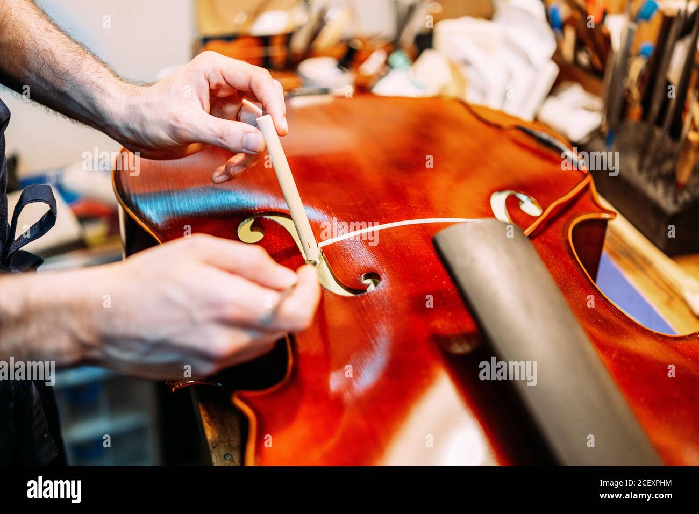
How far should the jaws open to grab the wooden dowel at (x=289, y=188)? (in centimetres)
1.1 centimetres.
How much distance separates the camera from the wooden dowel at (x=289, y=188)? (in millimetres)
579 millimetres.
